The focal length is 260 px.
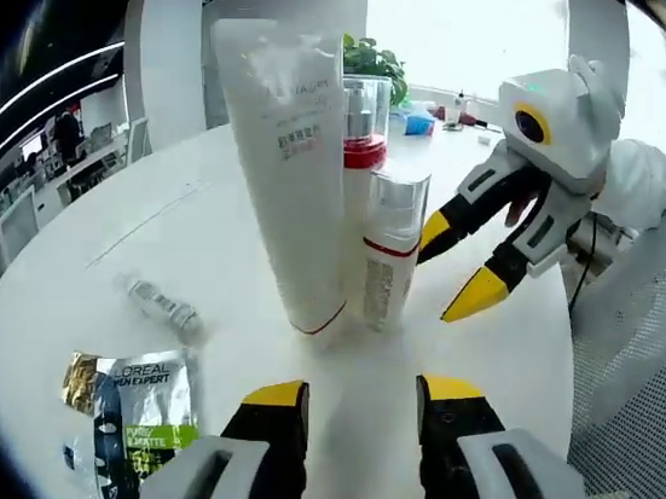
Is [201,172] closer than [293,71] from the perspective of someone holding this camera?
No

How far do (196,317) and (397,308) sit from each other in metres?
0.151

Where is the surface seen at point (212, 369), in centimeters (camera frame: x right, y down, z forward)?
(-9.1, 8.6, 15.9)

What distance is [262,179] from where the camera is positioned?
0.086 m

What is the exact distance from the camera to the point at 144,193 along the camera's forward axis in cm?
42.9

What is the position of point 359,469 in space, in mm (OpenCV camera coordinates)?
(11, 126, 107)

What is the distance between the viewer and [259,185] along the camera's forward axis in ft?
0.290

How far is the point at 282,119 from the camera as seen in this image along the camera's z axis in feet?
0.246

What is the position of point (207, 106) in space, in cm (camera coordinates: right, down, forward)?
(-168.4, -185.8, 268.3)

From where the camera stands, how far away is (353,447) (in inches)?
4.65

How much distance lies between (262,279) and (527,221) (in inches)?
8.70

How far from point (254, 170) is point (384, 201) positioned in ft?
0.209

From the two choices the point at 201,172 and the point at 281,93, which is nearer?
the point at 281,93

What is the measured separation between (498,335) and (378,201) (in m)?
0.156

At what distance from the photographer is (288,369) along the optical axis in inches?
6.39

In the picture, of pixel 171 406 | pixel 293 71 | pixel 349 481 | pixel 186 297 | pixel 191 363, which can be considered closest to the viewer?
pixel 293 71

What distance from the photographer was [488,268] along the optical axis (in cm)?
13.9

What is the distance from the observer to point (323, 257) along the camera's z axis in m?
0.120

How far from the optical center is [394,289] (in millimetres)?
146

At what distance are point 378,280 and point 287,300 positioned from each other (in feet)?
0.174

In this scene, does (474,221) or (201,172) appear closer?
(474,221)

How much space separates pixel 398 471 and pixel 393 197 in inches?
6.06

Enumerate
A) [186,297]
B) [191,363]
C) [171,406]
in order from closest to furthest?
[171,406] → [191,363] → [186,297]
